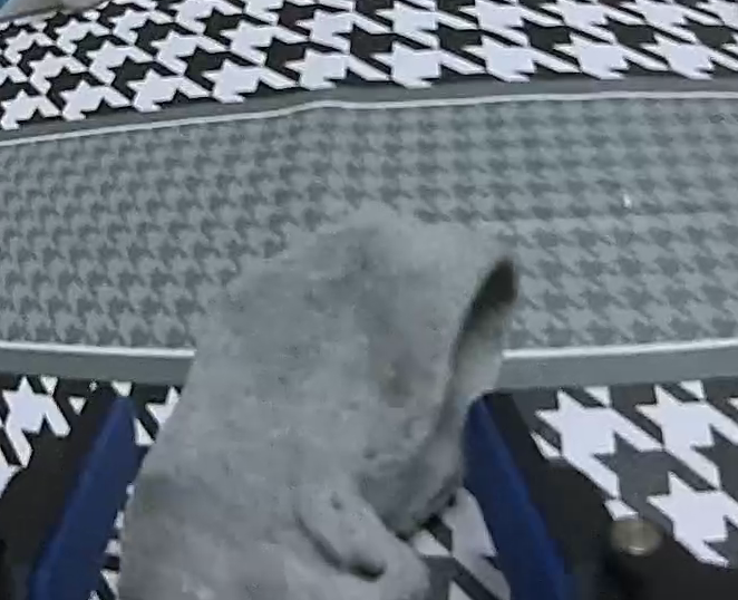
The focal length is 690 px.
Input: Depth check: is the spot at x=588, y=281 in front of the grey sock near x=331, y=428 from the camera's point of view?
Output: No
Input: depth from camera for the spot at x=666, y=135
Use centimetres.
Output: 20.9
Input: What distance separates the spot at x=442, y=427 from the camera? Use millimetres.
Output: 132
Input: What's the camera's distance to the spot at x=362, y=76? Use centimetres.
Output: 24.9
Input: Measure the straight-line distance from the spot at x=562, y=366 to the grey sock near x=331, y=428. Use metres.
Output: 0.064
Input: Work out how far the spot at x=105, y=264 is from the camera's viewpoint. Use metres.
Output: 0.206
